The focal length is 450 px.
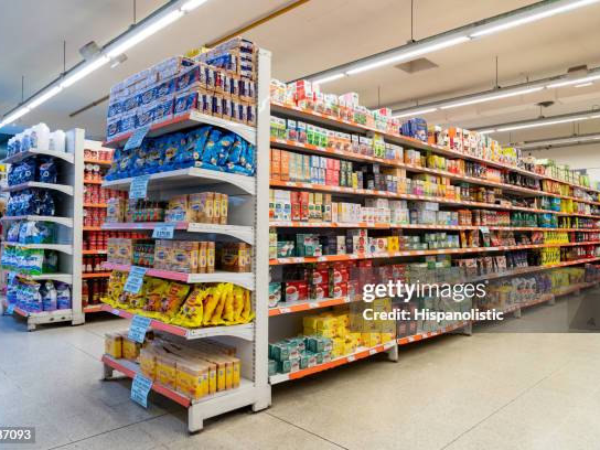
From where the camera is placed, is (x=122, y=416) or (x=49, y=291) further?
(x=49, y=291)

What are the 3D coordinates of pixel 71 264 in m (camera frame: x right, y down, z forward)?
(-2.96, 0.51, 5.70)

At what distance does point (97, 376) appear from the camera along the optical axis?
12.1 ft

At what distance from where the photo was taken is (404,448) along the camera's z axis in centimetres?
254

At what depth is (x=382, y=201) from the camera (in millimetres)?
4365

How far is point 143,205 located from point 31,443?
64.1 inches

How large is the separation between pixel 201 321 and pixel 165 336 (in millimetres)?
914

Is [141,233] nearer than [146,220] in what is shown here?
No

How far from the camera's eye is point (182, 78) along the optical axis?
9.54 feet

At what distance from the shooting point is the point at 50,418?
2.83 meters

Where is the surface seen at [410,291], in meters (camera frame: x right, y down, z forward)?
(1.16, 0.70, 4.72)

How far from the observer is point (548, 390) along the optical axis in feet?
11.7

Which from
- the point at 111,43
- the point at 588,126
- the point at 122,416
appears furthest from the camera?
the point at 588,126

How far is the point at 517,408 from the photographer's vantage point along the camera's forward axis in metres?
3.19

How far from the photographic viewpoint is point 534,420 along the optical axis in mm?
2975

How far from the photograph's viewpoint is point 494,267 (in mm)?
6368

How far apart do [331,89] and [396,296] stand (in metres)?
7.91

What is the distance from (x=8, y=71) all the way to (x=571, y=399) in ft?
37.9

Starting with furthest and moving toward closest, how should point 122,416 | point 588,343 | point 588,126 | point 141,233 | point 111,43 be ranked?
point 588,126, point 111,43, point 588,343, point 141,233, point 122,416

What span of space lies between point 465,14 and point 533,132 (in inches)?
366

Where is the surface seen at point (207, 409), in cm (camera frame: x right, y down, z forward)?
(-57, 113, 272)

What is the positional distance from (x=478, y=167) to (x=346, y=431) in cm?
433
